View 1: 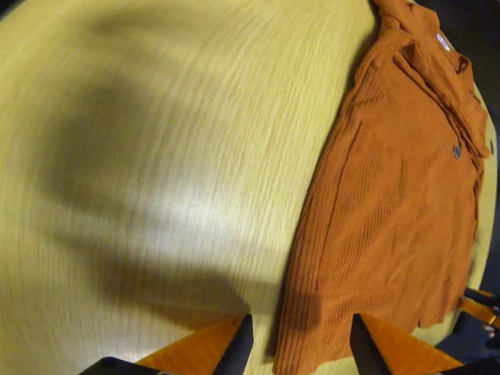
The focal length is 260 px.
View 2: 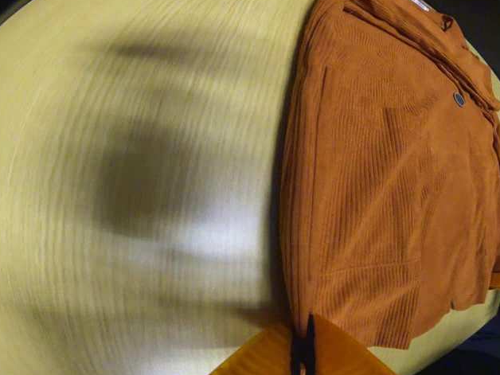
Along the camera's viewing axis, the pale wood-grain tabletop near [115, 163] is 5 inches out.
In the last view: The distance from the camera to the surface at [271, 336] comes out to 4 inches.
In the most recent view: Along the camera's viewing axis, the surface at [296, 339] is 4 inches out.
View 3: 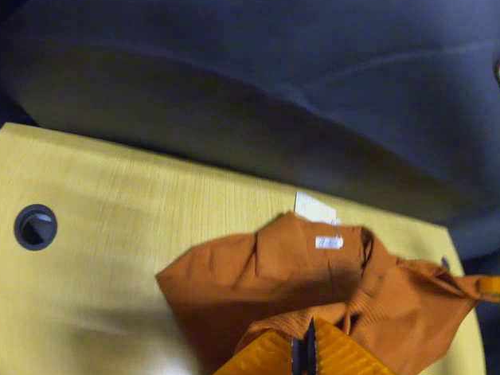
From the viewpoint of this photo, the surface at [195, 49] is 7 inches away.
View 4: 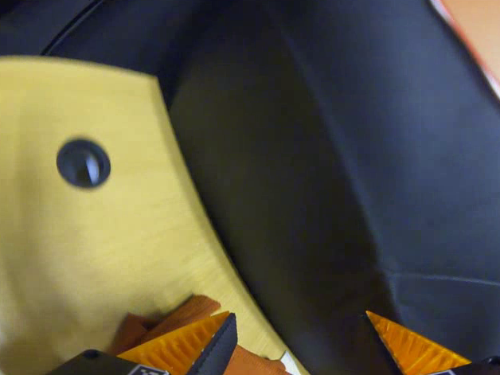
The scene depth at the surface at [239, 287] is 11 inches.
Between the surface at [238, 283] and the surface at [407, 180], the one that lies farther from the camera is the surface at [238, 283].
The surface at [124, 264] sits 7 inches from the camera.
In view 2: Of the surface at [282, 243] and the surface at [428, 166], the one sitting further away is the surface at [428, 166].
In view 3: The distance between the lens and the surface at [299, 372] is 3 inches.
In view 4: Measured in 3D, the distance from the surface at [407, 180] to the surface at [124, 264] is 9 inches.
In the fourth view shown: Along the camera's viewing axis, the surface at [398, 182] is 7 inches out.
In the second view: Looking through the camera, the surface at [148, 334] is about 5 inches away.
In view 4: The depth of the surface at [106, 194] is 8 inches.
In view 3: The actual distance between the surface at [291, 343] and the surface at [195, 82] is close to 9 inches.
